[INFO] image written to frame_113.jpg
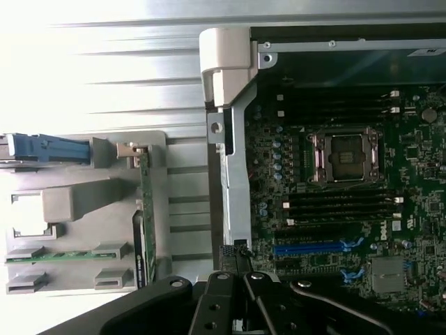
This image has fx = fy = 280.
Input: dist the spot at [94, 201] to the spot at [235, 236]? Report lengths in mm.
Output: Close to 156 mm.
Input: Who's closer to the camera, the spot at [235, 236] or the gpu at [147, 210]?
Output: The spot at [235, 236] sits closer.
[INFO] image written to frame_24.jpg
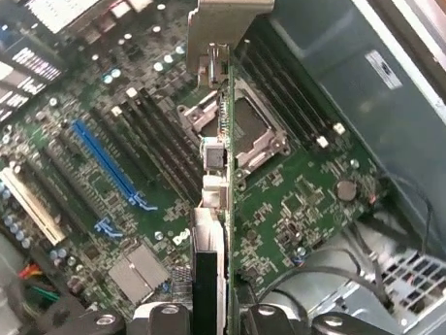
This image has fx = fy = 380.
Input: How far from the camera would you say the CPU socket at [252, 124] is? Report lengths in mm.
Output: Estimated at 374 mm.
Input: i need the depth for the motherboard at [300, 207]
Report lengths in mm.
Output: 383 mm, roughly.
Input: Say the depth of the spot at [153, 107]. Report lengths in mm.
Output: 361 mm or so.
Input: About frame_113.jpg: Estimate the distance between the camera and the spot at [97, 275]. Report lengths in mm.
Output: Approximately 366 mm.
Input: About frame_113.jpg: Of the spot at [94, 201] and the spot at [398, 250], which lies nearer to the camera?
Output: Going with the spot at [94, 201].
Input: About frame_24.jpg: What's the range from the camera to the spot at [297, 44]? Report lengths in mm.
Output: Close to 364 mm.
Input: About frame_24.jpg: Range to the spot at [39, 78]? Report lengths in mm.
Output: It's about 323 mm away.
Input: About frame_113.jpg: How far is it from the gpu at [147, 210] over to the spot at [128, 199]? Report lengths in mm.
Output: About 78 mm, straight-line.
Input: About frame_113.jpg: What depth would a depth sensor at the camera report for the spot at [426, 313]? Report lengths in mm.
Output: Estimated at 369 mm.
